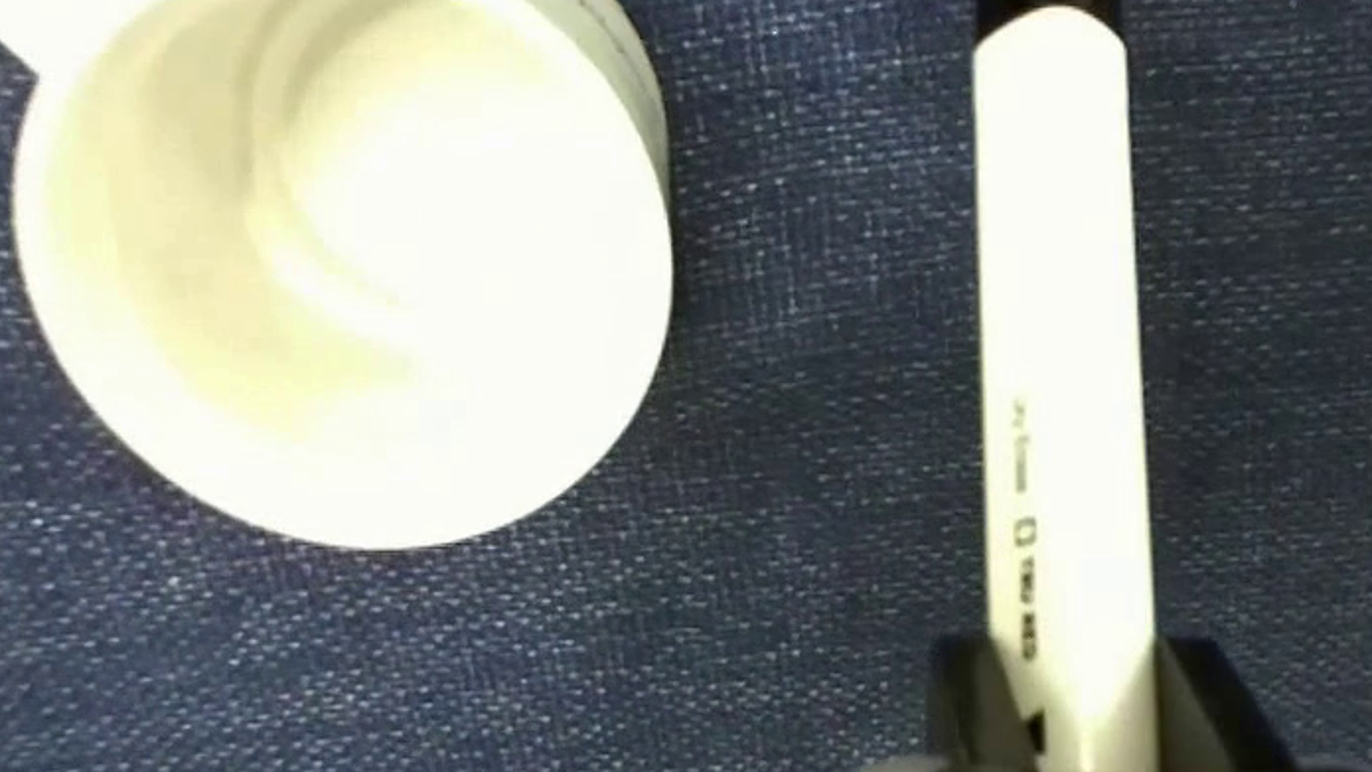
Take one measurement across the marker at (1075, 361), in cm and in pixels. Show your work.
Physical size ≈ 1.9 cm
Endpoints: (982, 366), (1140, 359)
Size in pixels = sqrt((1140 - 982)^2 + (366 - 359)^2) = 158 px
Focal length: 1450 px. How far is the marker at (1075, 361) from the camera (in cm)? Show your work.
Depth = focal length * physical size / size in pixels = 1450 * 1.9 / 158 = 17.4 cm
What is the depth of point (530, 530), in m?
0.35
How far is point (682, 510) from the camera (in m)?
0.35
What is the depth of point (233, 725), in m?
0.37
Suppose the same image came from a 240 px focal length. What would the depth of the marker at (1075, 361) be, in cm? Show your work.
Depth = focal length * physical size / size in pixels = 240 * 1.9 / 158 = 2.9 cm
